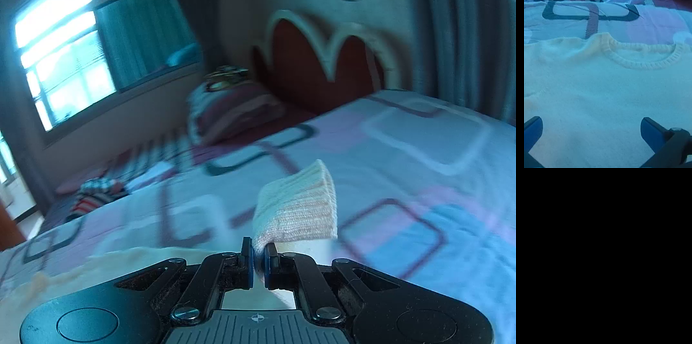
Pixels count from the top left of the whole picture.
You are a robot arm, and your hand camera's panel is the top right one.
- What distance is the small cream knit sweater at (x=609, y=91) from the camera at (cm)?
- 28.6 cm
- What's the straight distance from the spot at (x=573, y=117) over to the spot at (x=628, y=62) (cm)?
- 14.7 cm
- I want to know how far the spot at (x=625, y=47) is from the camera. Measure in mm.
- 363 mm
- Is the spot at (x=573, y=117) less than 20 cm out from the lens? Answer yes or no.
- no
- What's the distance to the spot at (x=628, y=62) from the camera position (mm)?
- 334 mm
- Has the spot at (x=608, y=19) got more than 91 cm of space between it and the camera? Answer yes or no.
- no
